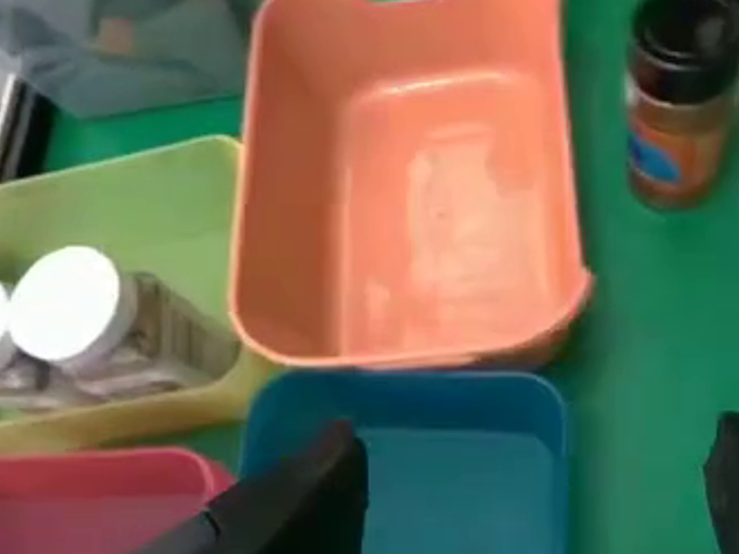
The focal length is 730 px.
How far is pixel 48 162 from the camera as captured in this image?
0.49m

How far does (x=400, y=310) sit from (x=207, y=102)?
0.20m

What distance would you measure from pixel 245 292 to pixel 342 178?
0.12m

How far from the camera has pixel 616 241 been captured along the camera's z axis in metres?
0.35

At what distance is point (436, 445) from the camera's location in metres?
0.34

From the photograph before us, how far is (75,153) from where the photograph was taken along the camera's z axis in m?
0.49

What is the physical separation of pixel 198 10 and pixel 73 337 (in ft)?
0.70

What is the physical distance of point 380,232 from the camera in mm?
395

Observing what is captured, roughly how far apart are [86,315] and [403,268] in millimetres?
155

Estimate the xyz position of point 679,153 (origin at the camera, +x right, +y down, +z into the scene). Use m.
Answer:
(0.138, -0.055, 0.312)

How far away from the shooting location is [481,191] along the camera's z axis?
0.39 meters

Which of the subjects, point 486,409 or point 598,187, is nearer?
point 486,409

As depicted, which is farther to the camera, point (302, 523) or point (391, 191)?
point (391, 191)

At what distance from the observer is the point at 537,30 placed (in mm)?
379

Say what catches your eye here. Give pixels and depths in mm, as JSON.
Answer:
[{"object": "blue tray", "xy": [439, 523], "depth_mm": 324}]

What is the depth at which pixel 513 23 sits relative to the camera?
0.39 m

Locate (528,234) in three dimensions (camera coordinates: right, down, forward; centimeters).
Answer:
(8.2, -2.2, 36.6)

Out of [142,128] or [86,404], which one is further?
[142,128]
